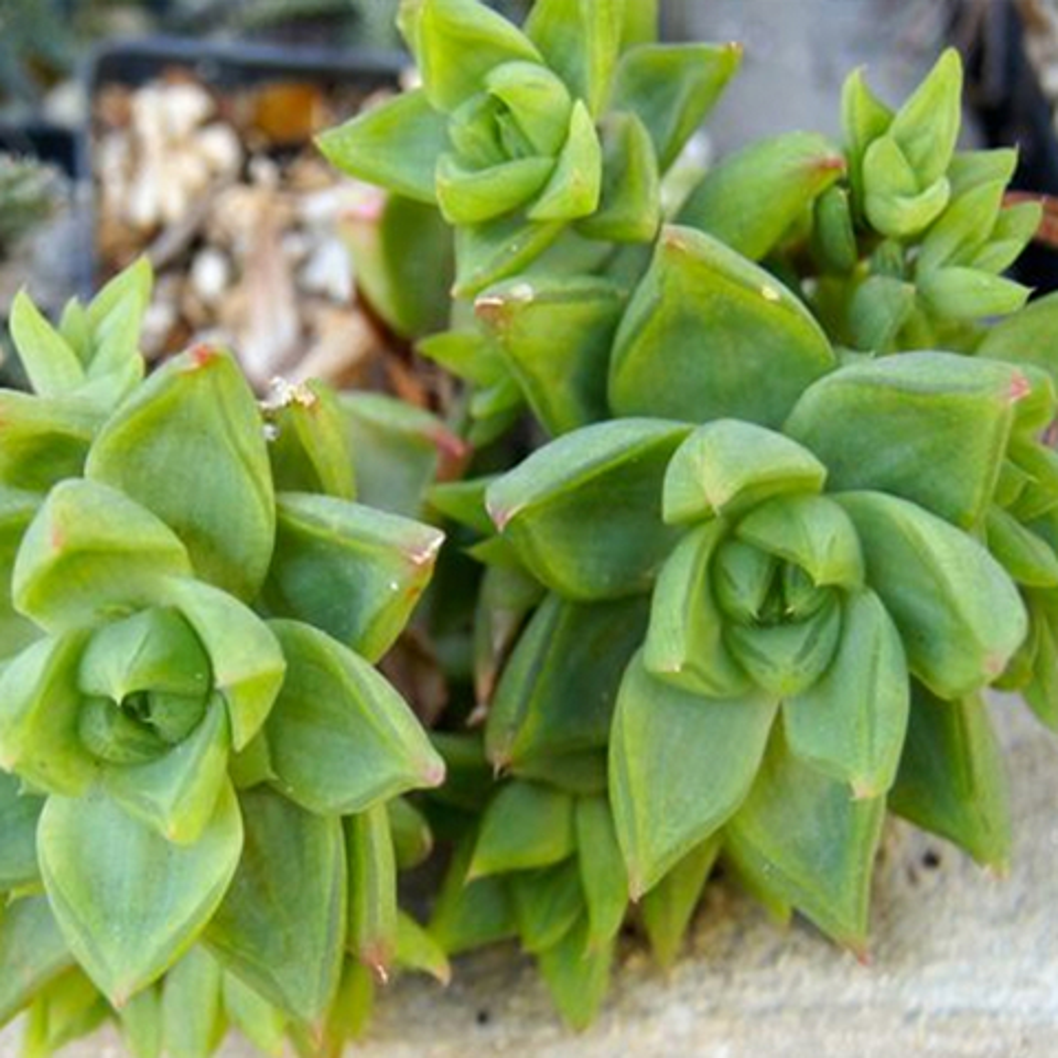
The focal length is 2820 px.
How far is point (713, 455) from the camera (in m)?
0.296
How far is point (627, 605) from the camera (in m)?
0.328
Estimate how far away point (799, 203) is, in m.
0.334
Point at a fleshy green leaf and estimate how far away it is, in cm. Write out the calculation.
Location: (197, 463)
Endpoints: (157, 371), (252, 596)
Apparent size = √((252 − 157)² + (596 − 371)²) = 244 px
Actual size ≈ 2.6 cm
Depth = focal length × actual size ÷ apparent size = 2820 × 2.6 ÷ 244 = 30.0 cm
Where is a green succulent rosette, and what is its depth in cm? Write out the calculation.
Location: (792, 618)
Endpoints: (757, 887), (836, 371)
Apparent size = √((836 − 757)² + (887 − 371)²) = 522 px
Actual size ≈ 5.7 cm
Depth = focal length × actual size ÷ apparent size = 2820 × 5.7 ÷ 522 = 30.8 cm
